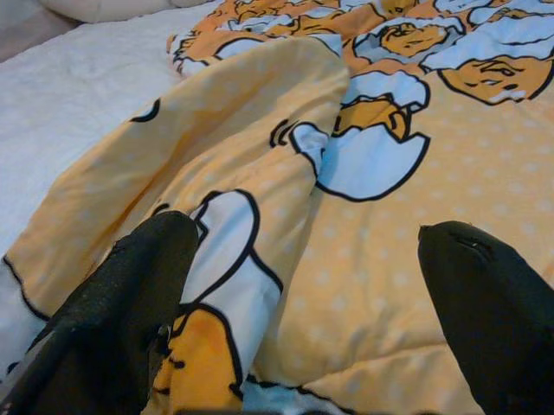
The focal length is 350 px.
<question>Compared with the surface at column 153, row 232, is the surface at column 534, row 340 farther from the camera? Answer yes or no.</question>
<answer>no</answer>
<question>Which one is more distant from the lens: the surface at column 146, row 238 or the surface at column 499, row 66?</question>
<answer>surface at column 499, row 66</answer>
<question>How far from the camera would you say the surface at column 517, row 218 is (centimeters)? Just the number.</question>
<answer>27.1</answer>
